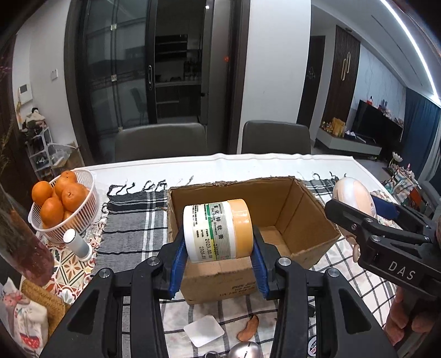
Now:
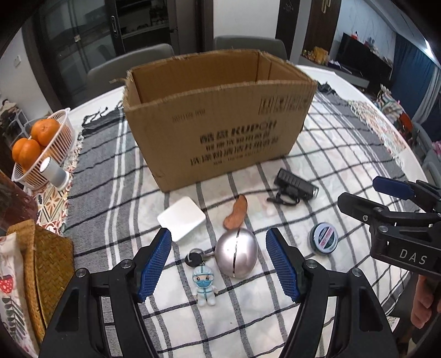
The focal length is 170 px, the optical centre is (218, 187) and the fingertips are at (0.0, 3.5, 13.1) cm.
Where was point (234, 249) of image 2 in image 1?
[243, 355]
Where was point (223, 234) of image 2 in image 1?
[236, 344]
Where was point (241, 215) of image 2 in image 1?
[253, 331]
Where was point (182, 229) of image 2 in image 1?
[202, 340]
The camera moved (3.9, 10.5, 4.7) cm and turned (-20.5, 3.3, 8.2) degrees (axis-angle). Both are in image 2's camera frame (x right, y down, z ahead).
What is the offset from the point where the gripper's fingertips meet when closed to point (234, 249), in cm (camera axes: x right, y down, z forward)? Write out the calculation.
Same point in image 1: (243, 355)
Lens distortion: too large to triangulate
Estimated depth: about 18.6 cm
Right of the camera: about 1.8 cm
Down from the camera: about 7.2 cm
Offset = (right, down, depth) - fingertips = (1.8, 7.2, 18.6) - (0.0, 3.5, 13.1) = (1.8, 3.7, 5.5) cm
Between the fingers? no
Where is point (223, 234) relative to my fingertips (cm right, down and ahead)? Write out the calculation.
Same point in image 1: (236, 344)
Lens distortion: too large to triangulate
Estimated depth: about 20.4 cm
Right of the camera: about 0.6 cm
Down from the camera: about 5.8 cm
Offset = (right, down, depth) - fingertips = (0.6, 5.8, 20.4) - (0.0, 3.5, 13.1) = (0.6, 2.3, 7.3) cm
Between the fingers? no
